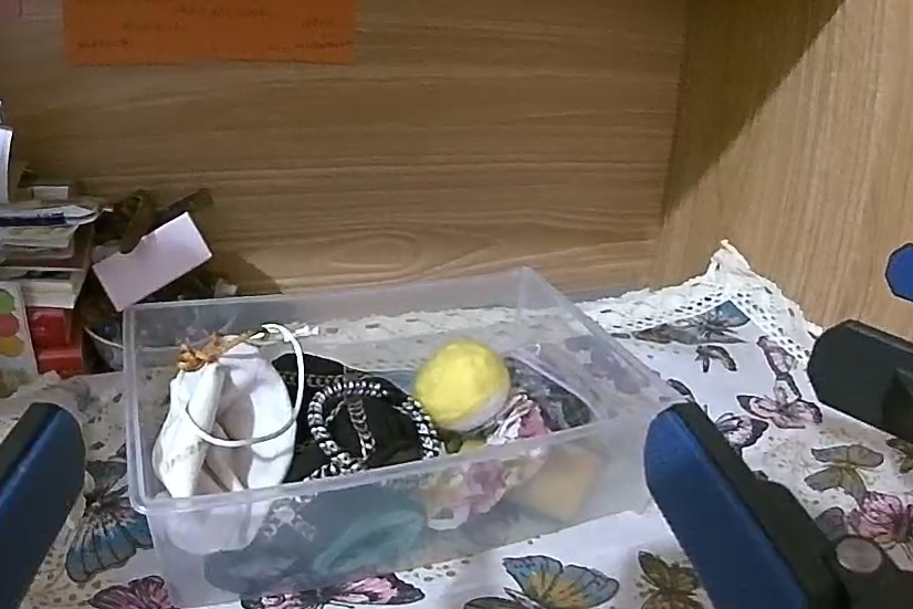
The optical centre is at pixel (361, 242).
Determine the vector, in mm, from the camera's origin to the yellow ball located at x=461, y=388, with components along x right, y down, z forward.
46, 81, 314
